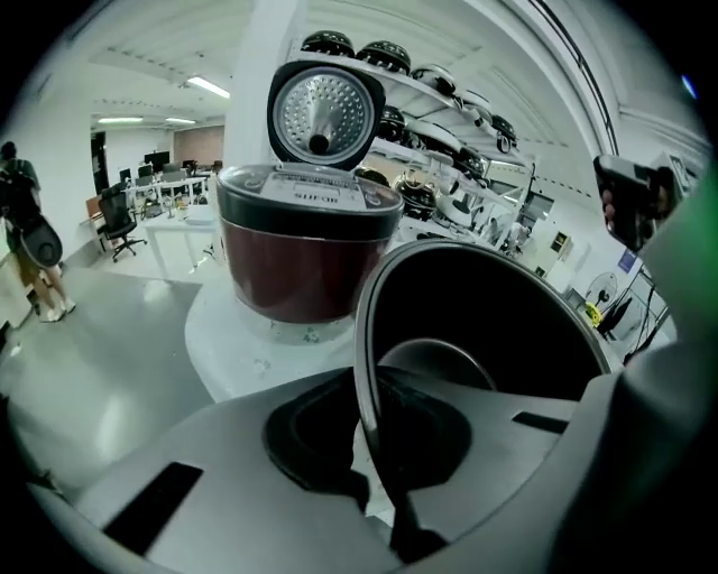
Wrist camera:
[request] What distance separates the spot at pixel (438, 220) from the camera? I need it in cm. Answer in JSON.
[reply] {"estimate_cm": 134.9}
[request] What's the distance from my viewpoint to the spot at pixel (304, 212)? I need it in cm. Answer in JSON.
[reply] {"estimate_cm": 12.3}
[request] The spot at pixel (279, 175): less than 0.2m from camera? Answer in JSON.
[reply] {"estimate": true}
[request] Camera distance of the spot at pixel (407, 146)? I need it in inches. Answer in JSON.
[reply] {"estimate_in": 36.3}
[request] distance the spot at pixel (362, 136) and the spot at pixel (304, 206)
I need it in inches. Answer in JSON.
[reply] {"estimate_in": 15.4}
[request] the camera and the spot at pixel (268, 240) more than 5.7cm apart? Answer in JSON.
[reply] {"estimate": true}
